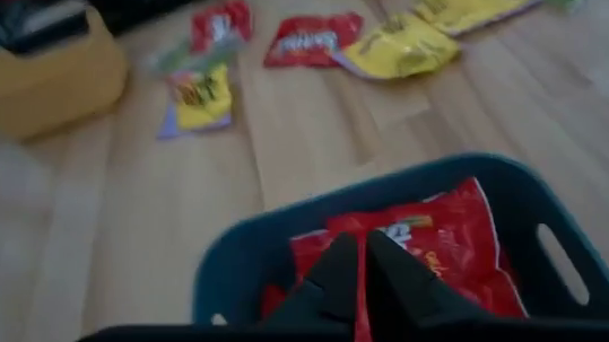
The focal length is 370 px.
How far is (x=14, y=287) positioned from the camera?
0.917 feet

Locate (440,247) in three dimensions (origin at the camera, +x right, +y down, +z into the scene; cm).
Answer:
(5.6, 3.2, 14.8)

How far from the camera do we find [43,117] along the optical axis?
0.37m

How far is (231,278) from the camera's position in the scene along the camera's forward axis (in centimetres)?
17.6

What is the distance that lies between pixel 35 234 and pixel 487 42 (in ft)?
1.30

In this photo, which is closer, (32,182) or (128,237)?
(128,237)

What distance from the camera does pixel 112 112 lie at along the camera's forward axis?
0.38 meters

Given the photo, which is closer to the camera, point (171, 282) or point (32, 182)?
point (171, 282)

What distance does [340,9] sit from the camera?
36.7 centimetres

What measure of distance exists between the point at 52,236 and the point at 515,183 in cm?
33.1

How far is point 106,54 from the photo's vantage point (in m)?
0.37

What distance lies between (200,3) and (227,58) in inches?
5.65

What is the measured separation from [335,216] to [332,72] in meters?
0.17

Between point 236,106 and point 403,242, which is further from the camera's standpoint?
point 236,106

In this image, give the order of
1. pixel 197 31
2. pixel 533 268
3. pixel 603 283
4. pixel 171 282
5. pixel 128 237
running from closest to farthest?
pixel 603 283, pixel 533 268, pixel 171 282, pixel 128 237, pixel 197 31

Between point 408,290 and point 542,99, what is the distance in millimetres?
228

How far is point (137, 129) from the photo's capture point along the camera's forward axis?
351mm

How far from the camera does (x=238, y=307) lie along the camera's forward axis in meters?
0.18

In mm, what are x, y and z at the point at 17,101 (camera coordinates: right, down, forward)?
(-265, -64, 347)

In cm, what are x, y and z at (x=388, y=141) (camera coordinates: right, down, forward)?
(5.8, -2.0, 25.5)

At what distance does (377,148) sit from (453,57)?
10.1 centimetres

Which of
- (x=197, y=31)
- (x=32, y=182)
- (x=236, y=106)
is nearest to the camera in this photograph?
(x=236, y=106)

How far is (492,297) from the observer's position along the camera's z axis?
0.466ft
